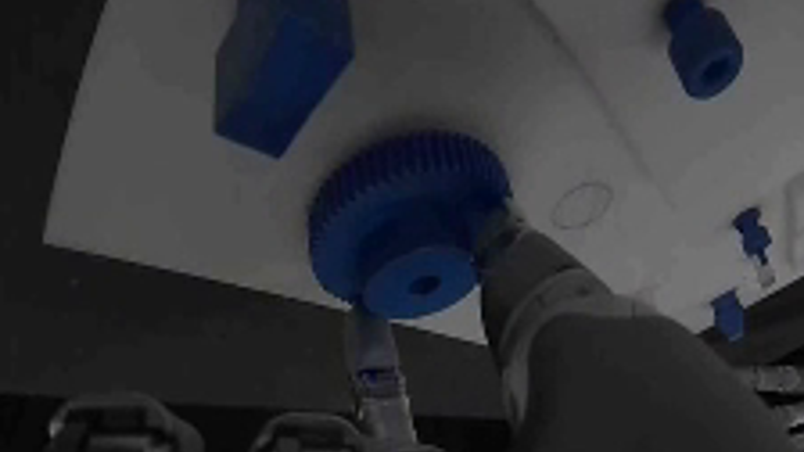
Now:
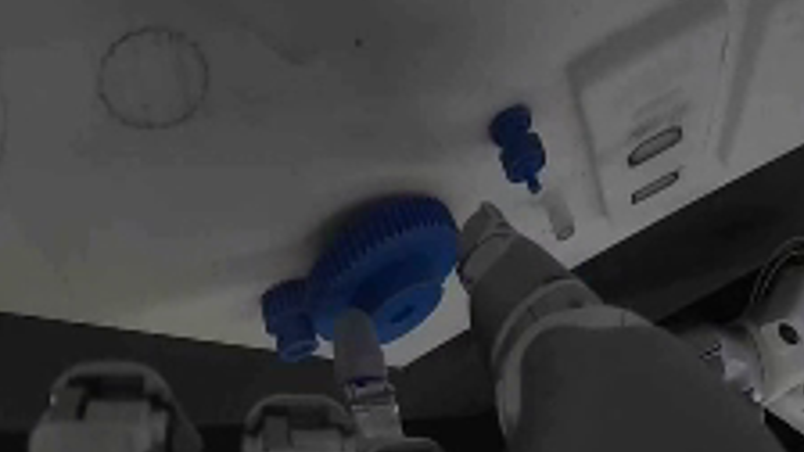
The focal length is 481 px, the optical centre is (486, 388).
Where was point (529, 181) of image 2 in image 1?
[759, 258]
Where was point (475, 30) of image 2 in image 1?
[742, 175]
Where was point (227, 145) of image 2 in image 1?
[593, 236]
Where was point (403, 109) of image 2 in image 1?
[691, 215]
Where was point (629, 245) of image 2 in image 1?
[800, 284]
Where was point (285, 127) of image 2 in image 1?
[627, 227]
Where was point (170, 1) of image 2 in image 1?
[605, 169]
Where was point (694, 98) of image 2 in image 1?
out of view
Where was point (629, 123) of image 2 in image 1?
out of view
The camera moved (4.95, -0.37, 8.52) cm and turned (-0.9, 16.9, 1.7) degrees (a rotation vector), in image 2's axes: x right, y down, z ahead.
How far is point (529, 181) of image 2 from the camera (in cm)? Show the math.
Match in image 1: (759, 258)
Lens distortion: too large to triangulate
Estimated depth ≈ 14.4 cm
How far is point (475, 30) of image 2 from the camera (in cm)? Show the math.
Match in image 1: (742, 175)
Lens distortion: too large to triangulate
Estimated depth ≈ 10.5 cm
